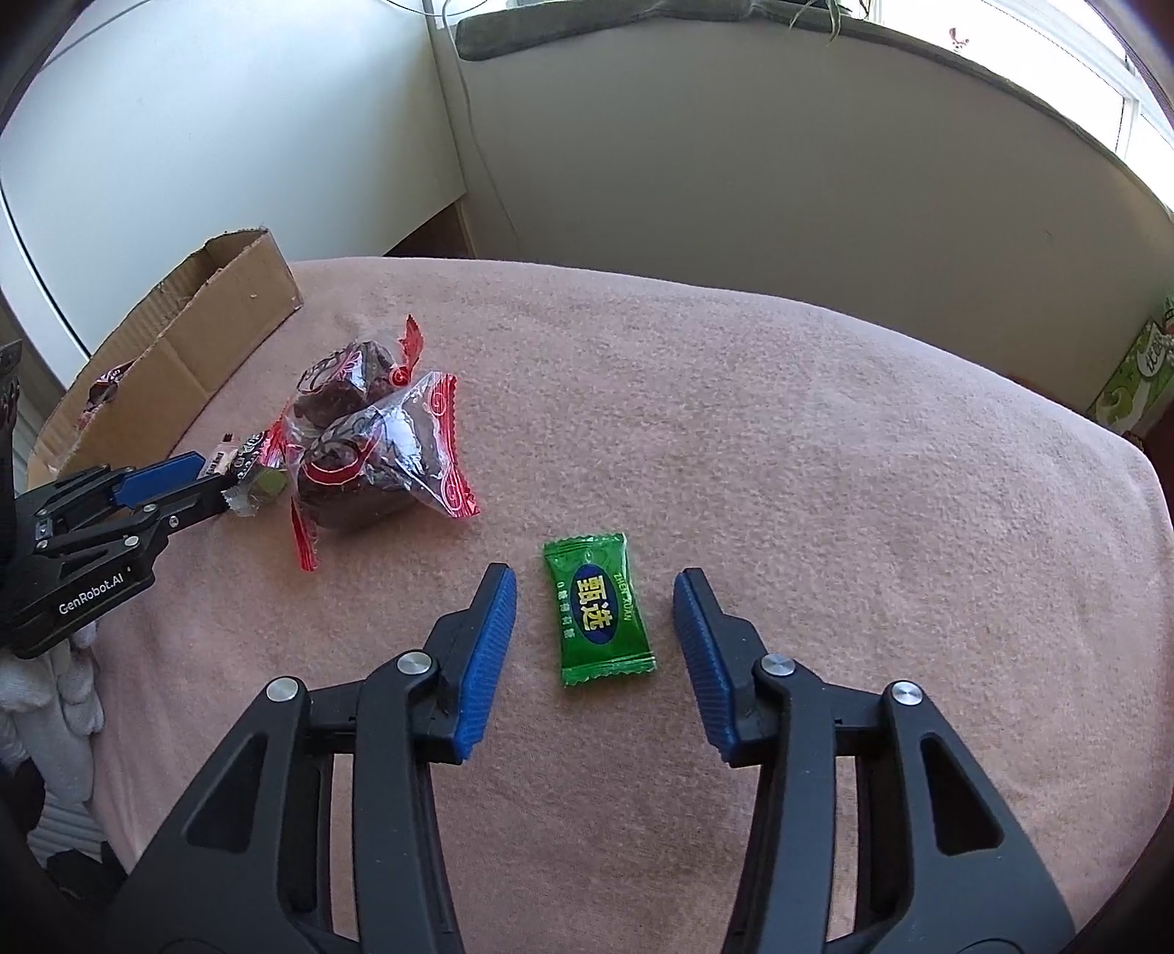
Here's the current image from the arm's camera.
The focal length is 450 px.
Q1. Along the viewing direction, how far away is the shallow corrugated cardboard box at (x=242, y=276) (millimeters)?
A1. 202 mm

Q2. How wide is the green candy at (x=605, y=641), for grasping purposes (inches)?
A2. 0.9 in

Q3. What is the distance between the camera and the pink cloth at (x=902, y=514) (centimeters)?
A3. 12.7 cm

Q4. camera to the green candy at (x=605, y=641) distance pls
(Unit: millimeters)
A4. 116 mm

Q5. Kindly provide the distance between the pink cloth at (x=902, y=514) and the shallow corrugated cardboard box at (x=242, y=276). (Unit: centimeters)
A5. 35.8 cm

